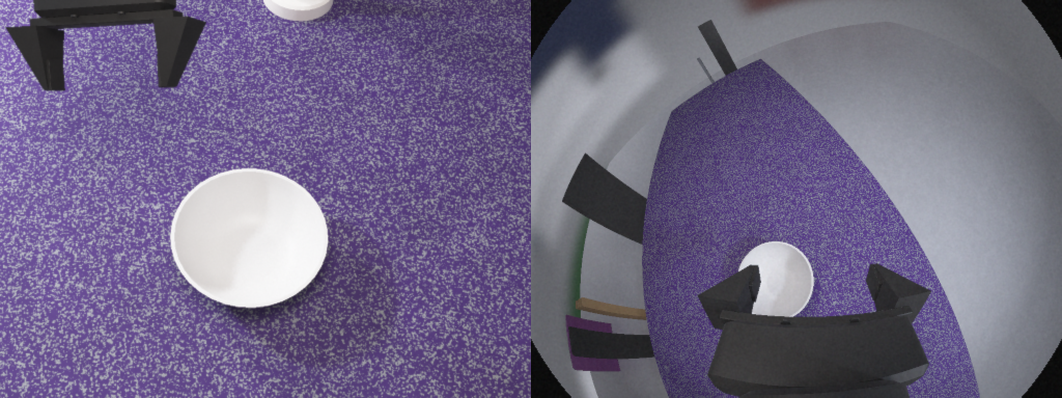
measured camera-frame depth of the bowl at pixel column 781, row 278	0.325 m
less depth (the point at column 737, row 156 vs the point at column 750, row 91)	the point at column 737, row 156
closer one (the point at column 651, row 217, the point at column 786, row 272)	the point at column 786, row 272
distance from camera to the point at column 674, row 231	0.462 m
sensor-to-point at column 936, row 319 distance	0.212 m
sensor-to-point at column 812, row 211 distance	0.380 m
